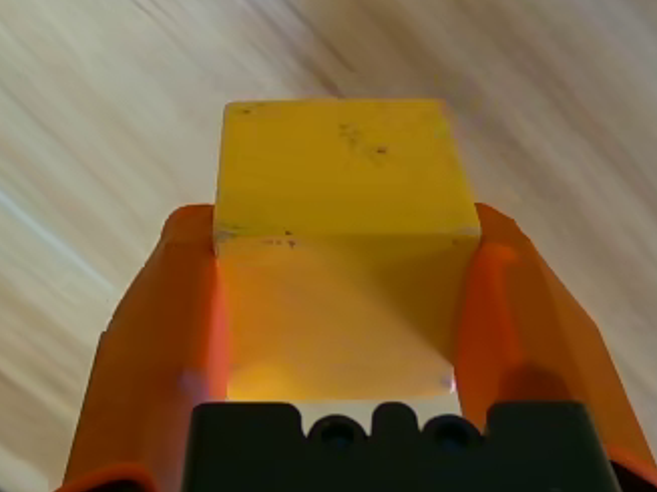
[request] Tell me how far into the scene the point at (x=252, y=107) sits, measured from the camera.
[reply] ~14 centimeters
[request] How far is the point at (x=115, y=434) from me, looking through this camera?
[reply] ~9 centimeters
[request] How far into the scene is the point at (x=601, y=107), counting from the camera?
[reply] ~19 centimeters
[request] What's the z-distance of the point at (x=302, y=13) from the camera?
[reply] ~19 centimeters
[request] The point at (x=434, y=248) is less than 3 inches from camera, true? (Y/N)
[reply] N
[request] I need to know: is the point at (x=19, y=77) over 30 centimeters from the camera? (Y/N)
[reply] N
